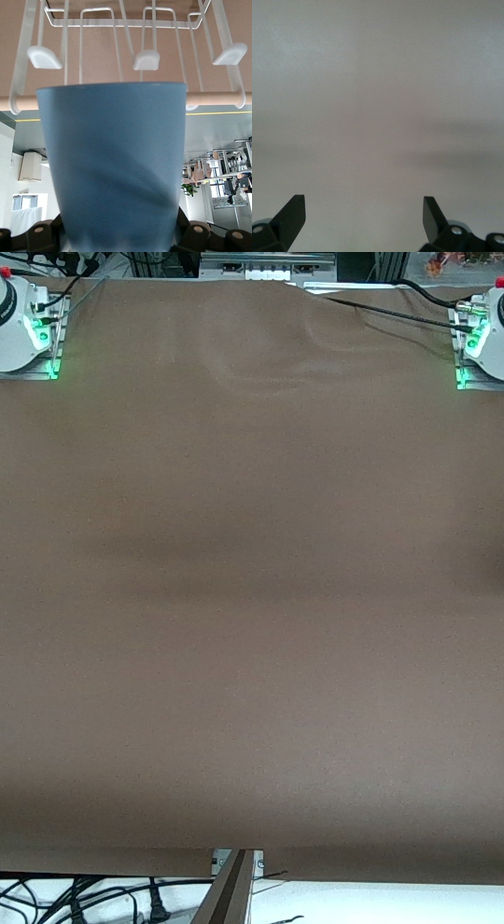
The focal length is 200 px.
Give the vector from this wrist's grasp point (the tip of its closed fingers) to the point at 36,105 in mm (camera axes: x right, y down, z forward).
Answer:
(-81, -83, 27)

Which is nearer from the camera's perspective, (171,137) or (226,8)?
(171,137)

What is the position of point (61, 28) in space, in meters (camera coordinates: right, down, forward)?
(-0.101, -0.154, 0.327)

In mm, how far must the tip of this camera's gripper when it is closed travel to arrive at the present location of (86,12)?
273

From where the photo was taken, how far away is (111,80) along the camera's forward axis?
472 mm

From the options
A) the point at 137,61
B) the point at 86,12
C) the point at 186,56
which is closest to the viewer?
the point at 137,61

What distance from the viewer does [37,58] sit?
0.15 metres

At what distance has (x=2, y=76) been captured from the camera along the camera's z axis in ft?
1.46

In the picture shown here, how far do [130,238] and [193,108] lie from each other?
0.496 ft

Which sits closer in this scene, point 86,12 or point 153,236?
point 153,236

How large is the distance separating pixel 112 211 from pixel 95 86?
56mm

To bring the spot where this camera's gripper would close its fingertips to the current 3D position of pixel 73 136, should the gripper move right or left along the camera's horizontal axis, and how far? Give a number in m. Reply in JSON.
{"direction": "left", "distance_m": 0.022}

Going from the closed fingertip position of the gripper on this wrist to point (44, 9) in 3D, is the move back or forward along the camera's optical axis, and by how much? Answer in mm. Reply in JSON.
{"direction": "forward", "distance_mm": 124}

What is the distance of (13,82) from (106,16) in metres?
0.18

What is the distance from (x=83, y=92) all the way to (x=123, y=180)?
41mm

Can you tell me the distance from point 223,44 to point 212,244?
176 mm

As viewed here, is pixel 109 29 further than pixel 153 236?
Yes

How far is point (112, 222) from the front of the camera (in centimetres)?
9.3

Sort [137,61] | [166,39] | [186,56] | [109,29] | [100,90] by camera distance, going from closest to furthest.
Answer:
[100,90], [137,61], [109,29], [166,39], [186,56]

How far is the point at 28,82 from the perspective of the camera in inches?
18.46

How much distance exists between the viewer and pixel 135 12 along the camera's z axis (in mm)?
303

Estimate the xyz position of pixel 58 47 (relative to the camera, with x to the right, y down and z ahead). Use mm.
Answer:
(-118, -139, 368)

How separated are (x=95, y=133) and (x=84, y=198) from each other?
32 millimetres

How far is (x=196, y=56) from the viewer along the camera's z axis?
266mm

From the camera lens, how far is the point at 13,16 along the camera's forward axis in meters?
0.31

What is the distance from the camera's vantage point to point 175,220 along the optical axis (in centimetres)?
11.2

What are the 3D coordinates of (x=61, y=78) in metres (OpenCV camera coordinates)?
(-0.144, -0.106, 0.463)
